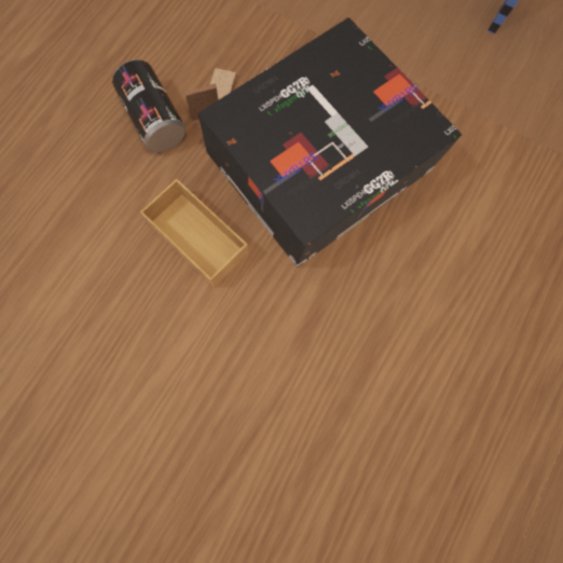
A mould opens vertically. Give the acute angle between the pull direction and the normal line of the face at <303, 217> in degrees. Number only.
0
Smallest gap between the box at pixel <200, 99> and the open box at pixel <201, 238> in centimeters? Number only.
12.2
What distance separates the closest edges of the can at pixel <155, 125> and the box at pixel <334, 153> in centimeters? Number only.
3.5
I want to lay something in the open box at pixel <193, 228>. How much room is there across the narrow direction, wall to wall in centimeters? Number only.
6.4
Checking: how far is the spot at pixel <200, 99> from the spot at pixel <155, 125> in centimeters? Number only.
8.3
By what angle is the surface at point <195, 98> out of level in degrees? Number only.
89
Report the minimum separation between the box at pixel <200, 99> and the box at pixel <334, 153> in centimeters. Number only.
4.3
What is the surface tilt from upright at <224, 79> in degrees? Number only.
90
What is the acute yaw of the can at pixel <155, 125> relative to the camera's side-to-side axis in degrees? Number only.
61
